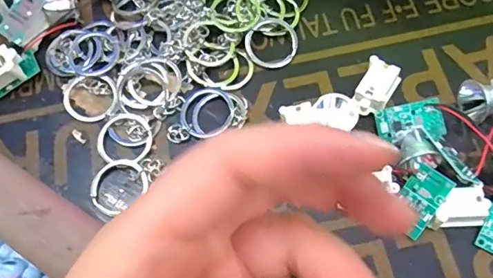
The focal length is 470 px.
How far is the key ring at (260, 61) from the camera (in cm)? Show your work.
Opposite edges: (244, 43), (298, 43)
True size ~ 3.1 cm
Size in pixels = 298 - 244 = 54 px
Distance = focal length * true size / size in pixels = 470 * 3.1 / 54 = 27.0 cm
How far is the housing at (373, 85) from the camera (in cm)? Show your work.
Opposite edges: (386, 63), (362, 115)
True size ~ 3.1 cm
Size in pixels = sqrt((386 - 362)**2 + (115 - 63)**2) = 57 px
Distance = focal length * true size / size in pixels = 470 * 3.1 / 57 = 25.6 cm
